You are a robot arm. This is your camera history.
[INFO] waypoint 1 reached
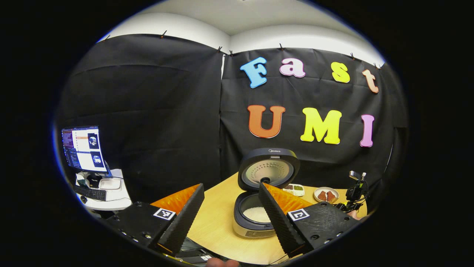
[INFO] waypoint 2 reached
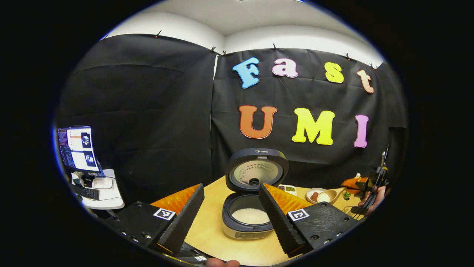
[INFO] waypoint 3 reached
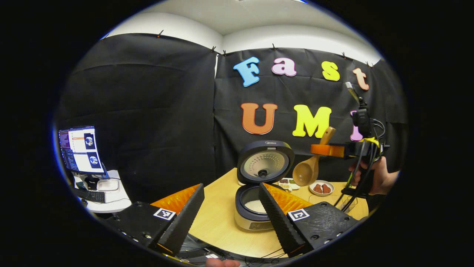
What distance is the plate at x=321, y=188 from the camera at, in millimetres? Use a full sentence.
The range from the camera to the plate at x=321, y=188 is 541mm.

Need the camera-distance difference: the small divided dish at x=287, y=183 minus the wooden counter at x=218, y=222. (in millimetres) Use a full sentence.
Seen from the camera, the small divided dish at x=287, y=183 lies further off than the wooden counter at x=218, y=222 by about 324mm.

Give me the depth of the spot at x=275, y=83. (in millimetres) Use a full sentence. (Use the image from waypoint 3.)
The spot at x=275, y=83 lies at roughly 871mm from the camera.

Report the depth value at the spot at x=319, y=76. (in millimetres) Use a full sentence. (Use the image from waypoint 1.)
Looking through the camera, the spot at x=319, y=76 is about 645mm away.

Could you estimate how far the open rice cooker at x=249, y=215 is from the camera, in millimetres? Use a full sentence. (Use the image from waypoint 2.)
The open rice cooker at x=249, y=215 sits 376mm from the camera.

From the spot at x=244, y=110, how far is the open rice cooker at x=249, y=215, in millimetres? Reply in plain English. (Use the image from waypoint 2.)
Straight-line distance, the spot at x=244, y=110 to the open rice cooker at x=249, y=215: 840mm.

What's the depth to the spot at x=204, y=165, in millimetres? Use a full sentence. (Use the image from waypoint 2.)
The spot at x=204, y=165 sits 1077mm from the camera.

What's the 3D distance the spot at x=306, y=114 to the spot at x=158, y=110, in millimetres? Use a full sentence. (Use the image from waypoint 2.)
The spot at x=158, y=110 lies at a distance from the spot at x=306, y=114 of about 1070mm.

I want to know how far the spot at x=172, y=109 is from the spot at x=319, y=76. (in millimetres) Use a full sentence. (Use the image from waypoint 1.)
The direct distance between the spot at x=172, y=109 and the spot at x=319, y=76 works out to 1158mm.

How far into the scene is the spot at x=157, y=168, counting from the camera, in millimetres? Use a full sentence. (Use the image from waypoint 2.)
The z-distance from the camera to the spot at x=157, y=168 is 730mm.

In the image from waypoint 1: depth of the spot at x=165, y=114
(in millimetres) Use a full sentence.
The spot at x=165, y=114 sits 724mm from the camera.

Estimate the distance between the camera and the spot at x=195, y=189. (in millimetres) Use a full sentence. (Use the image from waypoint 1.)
The spot at x=195, y=189 has a depth from the camera of 121mm.

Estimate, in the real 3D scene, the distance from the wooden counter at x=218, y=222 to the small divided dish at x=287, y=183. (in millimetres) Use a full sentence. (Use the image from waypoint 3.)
The distance of the wooden counter at x=218, y=222 from the small divided dish at x=287, y=183 is about 523mm.

